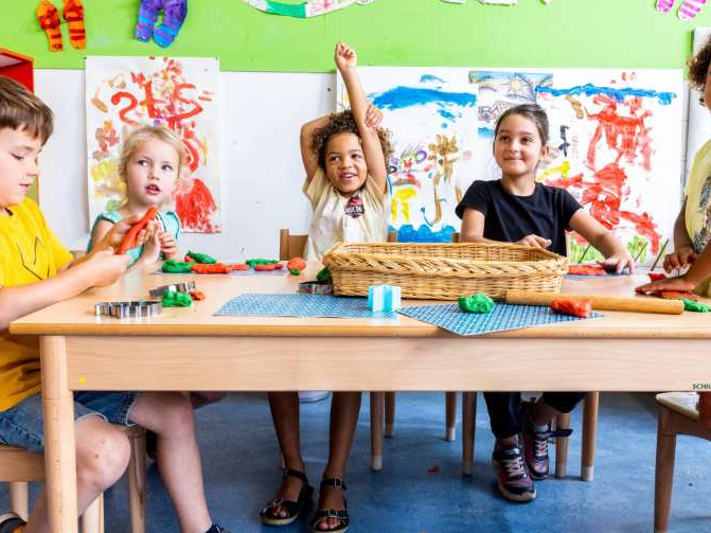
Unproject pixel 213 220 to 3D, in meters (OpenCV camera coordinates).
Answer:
(-0.62, -0.20, 3.05)

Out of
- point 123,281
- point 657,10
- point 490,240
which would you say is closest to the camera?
point 123,281

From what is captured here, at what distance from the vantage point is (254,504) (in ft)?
5.98

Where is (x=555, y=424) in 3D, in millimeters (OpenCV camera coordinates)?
(605, 477, 2021)

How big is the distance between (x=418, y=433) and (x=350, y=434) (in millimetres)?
704

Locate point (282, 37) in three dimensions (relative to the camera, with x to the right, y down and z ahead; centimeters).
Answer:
(-31, -98, 296)

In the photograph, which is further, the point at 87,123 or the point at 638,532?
the point at 87,123

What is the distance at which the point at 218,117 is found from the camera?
9.87 ft

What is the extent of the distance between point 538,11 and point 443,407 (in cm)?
172

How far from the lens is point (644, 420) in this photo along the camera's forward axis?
254 cm

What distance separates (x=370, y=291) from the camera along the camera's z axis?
3.72ft

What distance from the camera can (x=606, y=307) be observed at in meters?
1.13

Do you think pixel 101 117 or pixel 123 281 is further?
pixel 101 117

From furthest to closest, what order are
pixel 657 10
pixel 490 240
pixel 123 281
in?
pixel 657 10 → pixel 490 240 → pixel 123 281

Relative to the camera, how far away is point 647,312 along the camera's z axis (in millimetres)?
1102

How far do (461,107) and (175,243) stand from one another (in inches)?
60.3

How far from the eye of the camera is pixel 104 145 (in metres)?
3.05

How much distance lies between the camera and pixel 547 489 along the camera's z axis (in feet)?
6.27

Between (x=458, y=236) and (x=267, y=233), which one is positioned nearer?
(x=458, y=236)

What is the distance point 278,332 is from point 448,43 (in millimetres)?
2225

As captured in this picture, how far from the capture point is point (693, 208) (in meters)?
1.52

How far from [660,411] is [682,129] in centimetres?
179

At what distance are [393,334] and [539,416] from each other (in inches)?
43.2
